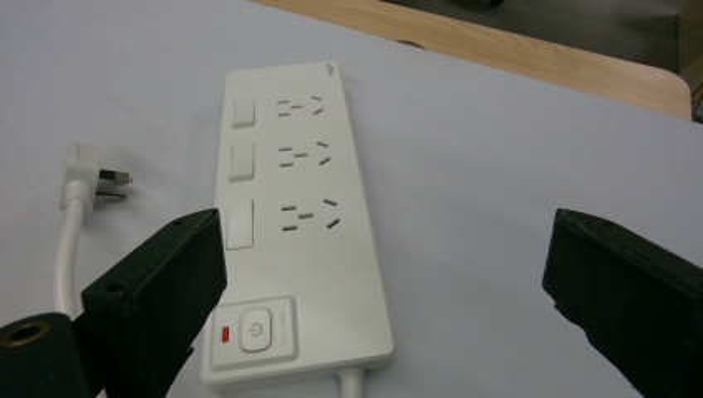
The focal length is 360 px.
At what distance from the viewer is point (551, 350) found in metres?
0.18

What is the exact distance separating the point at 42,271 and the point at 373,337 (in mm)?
194

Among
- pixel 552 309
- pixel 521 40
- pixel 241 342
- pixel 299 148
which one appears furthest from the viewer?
pixel 521 40

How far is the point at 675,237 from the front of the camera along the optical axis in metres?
0.21

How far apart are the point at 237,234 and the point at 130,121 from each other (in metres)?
0.16

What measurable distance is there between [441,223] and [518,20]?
153.1 cm

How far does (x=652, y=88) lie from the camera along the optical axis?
32.0 cm

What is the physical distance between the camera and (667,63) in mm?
1269

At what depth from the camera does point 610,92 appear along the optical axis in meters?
0.32

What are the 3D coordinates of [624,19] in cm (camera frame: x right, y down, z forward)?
(108.9, -71.6, 142.6)

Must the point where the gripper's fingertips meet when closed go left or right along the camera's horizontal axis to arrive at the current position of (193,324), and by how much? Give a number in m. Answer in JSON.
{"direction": "left", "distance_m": 0.042}

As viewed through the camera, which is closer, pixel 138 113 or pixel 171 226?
pixel 171 226

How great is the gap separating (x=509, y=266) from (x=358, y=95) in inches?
6.66

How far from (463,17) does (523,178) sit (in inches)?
56.47

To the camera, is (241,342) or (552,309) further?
(552,309)

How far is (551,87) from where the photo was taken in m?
0.29

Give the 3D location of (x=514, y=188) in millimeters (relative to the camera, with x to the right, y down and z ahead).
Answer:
(107, -7, 235)

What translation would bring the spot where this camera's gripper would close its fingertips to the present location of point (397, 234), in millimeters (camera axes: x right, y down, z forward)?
(19, 15, 104)

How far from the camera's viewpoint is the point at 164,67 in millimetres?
312

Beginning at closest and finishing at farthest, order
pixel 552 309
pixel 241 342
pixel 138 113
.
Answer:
pixel 241 342 → pixel 552 309 → pixel 138 113

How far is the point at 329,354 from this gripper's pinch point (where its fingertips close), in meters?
0.08

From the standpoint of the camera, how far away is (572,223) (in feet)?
0.27

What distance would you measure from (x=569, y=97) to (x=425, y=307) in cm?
21.3

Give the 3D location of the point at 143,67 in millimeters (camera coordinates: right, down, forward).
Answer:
(-181, -115, 313)

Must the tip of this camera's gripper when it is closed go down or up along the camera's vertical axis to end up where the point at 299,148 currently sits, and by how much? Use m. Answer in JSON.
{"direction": "up", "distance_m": 0.038}

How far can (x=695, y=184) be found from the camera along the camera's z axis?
0.767 feet

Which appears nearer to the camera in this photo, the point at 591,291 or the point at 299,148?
the point at 591,291
